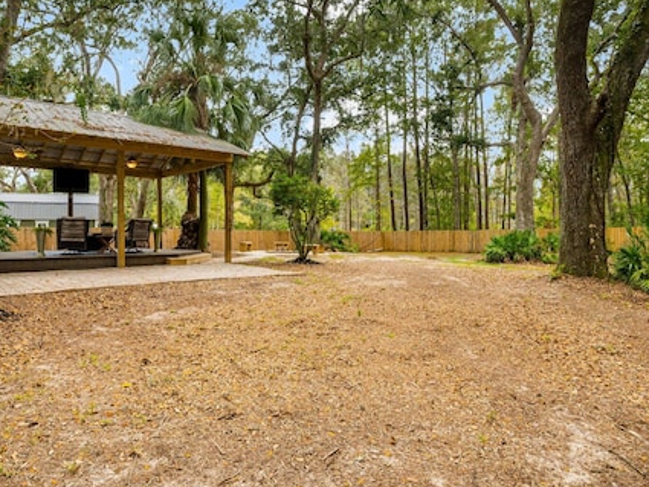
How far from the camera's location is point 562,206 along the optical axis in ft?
25.6

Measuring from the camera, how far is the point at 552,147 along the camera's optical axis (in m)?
22.6

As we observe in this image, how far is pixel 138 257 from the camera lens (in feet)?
32.0

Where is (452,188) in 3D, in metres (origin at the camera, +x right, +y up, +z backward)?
(6.42, 2.82, -22.57)

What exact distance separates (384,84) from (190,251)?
37.1ft

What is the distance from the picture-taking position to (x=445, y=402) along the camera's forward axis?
2895mm

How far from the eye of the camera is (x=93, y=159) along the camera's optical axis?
36.2ft

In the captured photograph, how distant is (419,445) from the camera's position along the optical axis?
2.36 m

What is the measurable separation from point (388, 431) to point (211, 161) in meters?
8.79

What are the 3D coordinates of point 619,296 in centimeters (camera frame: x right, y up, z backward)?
(405, -73, -634)

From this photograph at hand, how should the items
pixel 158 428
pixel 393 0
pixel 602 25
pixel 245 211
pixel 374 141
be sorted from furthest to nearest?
pixel 245 211
pixel 374 141
pixel 602 25
pixel 393 0
pixel 158 428

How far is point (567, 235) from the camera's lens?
304 inches

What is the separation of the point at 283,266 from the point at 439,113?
464 inches

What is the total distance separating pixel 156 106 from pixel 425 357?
36.1 ft

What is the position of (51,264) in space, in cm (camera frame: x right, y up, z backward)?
(-553, -43, -842)

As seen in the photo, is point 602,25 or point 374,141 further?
point 374,141

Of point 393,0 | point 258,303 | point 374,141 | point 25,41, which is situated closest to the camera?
point 258,303

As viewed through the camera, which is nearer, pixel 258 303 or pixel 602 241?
pixel 258 303

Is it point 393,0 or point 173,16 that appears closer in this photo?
point 393,0

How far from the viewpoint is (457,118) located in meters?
21.1

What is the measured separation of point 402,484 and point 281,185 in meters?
9.58

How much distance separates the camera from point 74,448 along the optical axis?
6.99 ft

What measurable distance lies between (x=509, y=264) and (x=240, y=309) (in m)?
9.06
